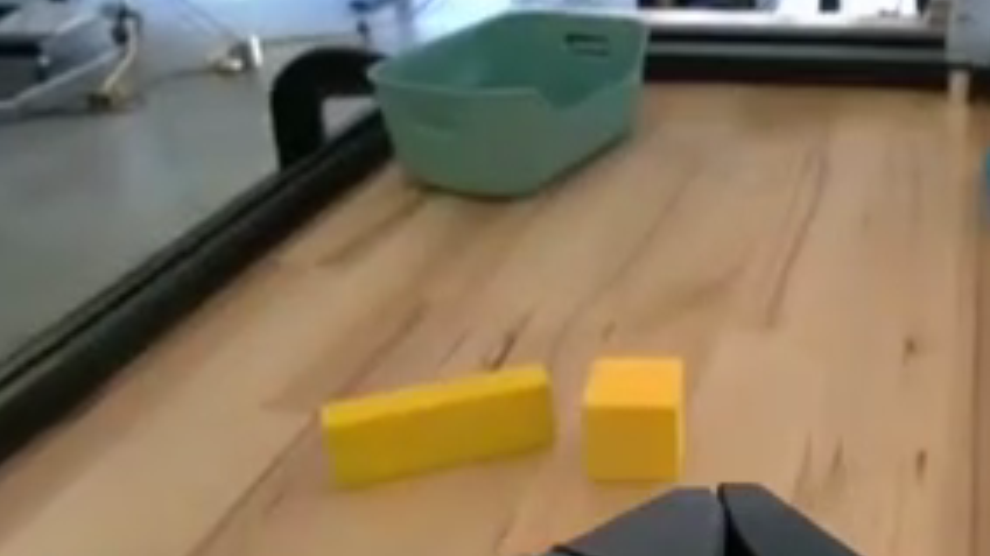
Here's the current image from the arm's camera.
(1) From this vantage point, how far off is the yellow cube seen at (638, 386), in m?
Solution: Around 0.363 m
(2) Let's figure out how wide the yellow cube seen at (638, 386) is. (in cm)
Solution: Around 3.1 cm
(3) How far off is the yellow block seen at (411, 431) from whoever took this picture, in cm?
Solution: Around 37.1 cm
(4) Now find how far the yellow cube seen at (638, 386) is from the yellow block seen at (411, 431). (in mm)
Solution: Around 76 mm
